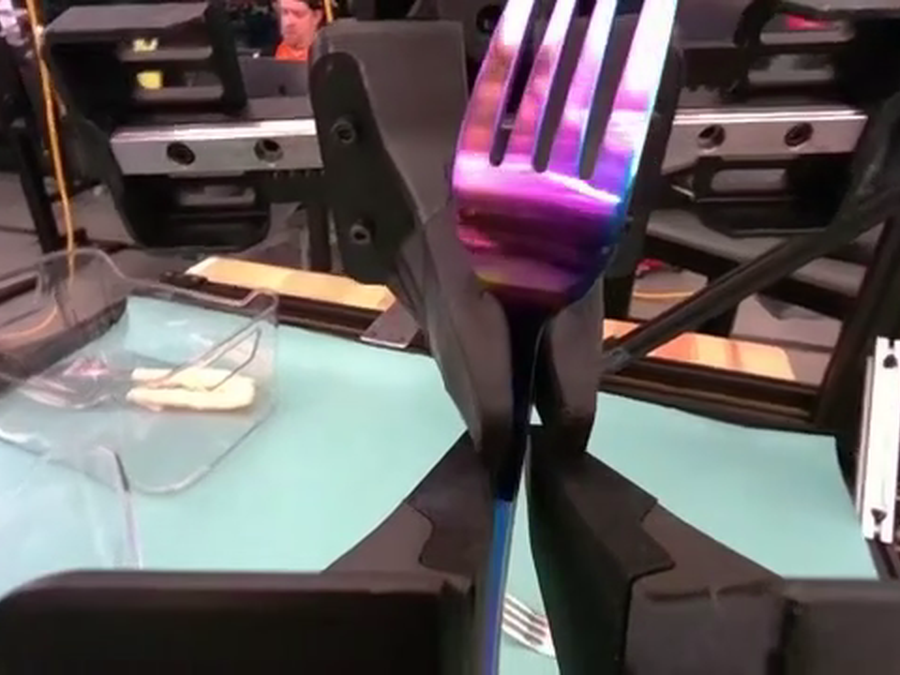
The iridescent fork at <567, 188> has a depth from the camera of eight centimetres.
